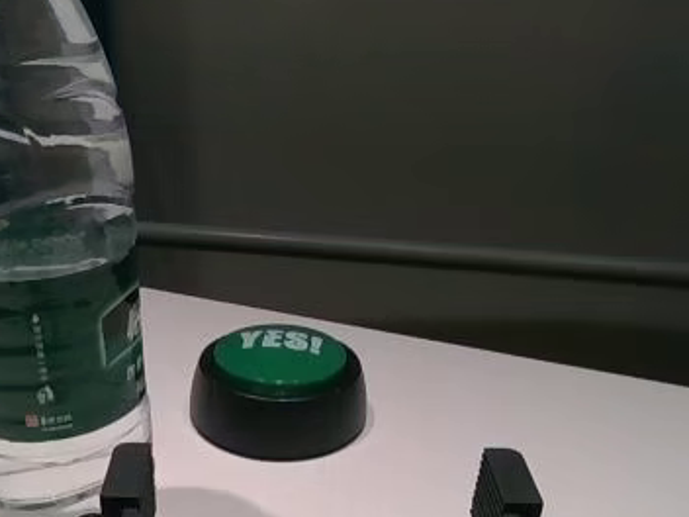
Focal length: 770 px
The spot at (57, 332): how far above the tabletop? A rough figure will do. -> 0.11 m.
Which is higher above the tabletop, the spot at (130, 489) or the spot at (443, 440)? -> The spot at (130, 489).
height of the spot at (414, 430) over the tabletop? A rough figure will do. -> 0.00 m.
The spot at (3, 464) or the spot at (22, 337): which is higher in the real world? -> The spot at (22, 337).
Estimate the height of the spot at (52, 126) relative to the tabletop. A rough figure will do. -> 0.16 m.
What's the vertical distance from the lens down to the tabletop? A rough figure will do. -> 0.20 m.
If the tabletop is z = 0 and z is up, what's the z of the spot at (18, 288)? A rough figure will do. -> 0.12 m.
